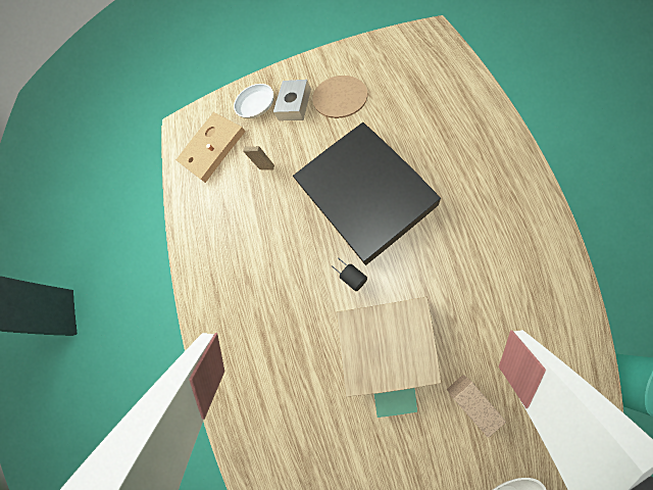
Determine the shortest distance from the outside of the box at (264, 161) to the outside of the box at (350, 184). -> 48 mm
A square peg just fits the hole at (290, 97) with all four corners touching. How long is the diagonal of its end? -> 22 mm
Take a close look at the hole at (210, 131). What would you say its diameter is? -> 21 mm
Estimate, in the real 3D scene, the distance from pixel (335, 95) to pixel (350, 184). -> 175 mm
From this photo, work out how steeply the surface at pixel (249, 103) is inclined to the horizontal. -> 1 degree
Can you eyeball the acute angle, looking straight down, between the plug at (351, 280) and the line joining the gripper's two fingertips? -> 40 degrees
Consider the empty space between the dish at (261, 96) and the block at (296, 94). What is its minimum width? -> 13 mm
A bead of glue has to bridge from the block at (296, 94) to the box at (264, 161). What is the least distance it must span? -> 82 mm
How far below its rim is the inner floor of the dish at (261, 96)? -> 13 mm
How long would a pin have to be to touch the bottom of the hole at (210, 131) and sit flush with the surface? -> 5 mm
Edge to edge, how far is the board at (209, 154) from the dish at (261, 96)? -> 14 mm
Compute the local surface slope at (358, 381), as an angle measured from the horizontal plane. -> 8 degrees
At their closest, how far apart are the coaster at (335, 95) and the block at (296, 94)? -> 7 mm
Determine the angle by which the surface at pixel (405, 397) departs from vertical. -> 90 degrees
